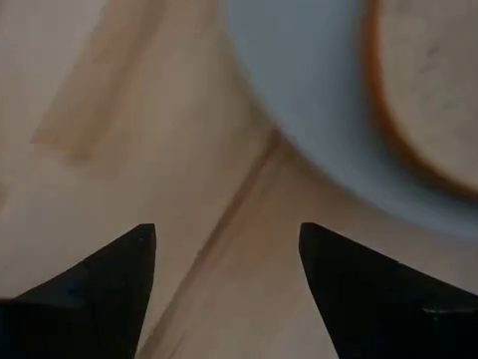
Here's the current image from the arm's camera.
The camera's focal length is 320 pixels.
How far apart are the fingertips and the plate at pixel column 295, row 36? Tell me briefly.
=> Distance from the fingertips to the plate: 8.7 centimeters.
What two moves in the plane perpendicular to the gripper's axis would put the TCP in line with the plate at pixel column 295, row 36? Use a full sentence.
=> You'd move 2.8 centimeters to the right and 6.7 centimeters up.
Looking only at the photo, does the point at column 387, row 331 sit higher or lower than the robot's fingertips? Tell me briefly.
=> In the photo, the point at column 387, row 331 appears lower than the robot's fingertips.
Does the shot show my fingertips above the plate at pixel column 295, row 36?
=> No.
